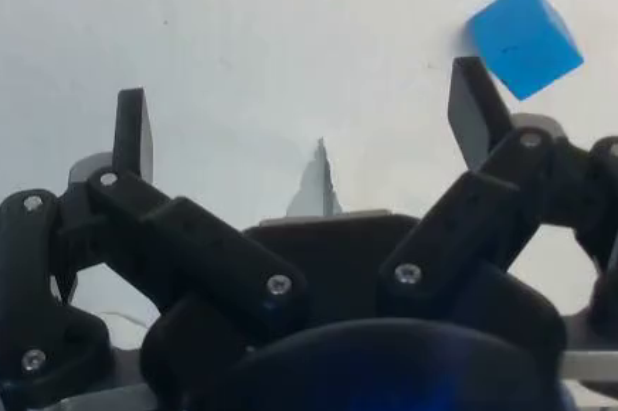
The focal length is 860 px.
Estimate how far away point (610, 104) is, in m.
0.667
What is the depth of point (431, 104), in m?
0.669
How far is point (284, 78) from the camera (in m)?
0.653
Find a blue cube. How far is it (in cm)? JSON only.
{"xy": [523, 40], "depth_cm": 56.3}
